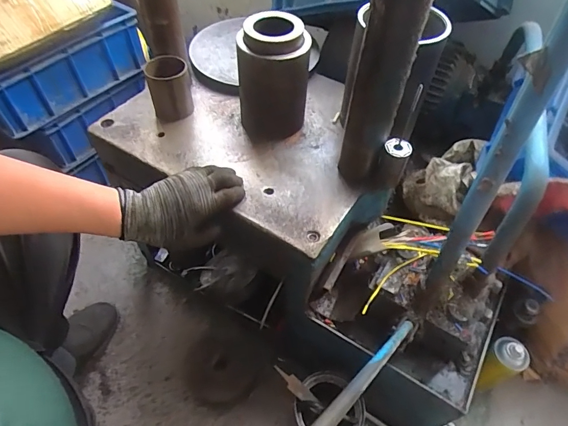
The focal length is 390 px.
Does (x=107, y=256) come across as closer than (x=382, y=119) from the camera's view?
No

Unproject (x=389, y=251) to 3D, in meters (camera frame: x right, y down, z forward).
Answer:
(0.174, 0.064, 0.641)

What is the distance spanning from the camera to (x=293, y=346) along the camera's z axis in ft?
2.628

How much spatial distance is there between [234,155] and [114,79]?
1.825ft

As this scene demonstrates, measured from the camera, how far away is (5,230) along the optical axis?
452 millimetres

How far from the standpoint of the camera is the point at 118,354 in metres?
0.866

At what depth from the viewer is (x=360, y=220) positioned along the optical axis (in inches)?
25.40

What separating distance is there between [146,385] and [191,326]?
0.498 ft

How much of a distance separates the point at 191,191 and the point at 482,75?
656mm

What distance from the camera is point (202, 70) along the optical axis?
769mm

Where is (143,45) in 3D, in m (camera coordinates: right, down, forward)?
(-0.373, -0.446, 1.036)

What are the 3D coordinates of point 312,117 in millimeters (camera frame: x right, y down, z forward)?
(52, -174, 709)

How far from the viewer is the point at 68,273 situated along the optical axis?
64.2 centimetres

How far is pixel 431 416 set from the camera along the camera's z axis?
0.647 m

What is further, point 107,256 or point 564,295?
point 107,256

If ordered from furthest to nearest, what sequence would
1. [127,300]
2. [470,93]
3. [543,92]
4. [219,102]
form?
1. [127,300]
2. [470,93]
3. [219,102]
4. [543,92]

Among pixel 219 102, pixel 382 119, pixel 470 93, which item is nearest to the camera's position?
pixel 382 119

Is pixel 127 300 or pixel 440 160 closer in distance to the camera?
pixel 440 160

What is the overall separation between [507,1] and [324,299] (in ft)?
2.228

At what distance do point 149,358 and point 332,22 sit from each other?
82.8 centimetres

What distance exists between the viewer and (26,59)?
0.790 m

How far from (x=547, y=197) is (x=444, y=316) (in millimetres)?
248

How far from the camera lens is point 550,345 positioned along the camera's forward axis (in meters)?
0.829
